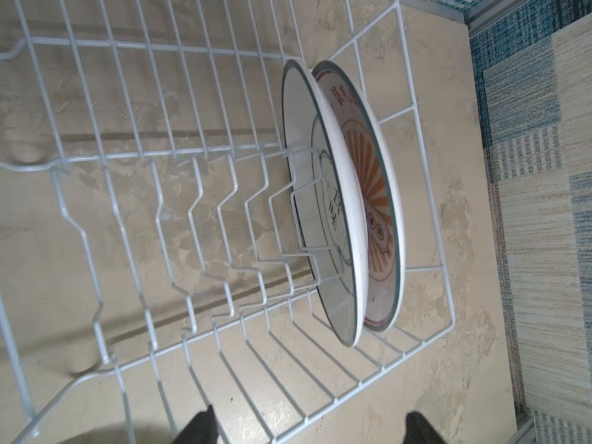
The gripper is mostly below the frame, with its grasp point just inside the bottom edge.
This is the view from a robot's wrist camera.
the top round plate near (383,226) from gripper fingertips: 116 mm
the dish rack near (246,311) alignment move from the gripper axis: 61 mm to the left; 97 mm down
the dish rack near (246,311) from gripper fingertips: 224 mm
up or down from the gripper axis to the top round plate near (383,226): up
